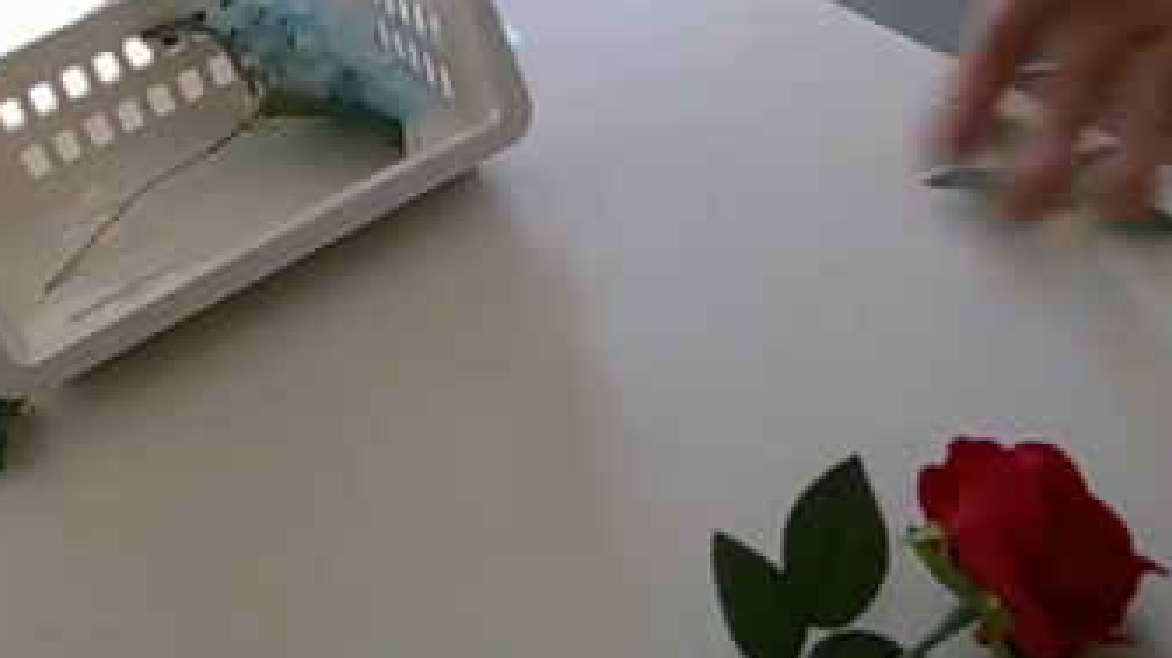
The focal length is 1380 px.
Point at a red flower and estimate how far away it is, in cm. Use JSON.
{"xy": [1037, 544], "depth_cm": 48.5}
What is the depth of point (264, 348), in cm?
79.7
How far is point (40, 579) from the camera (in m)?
0.696
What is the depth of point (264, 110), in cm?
97.0
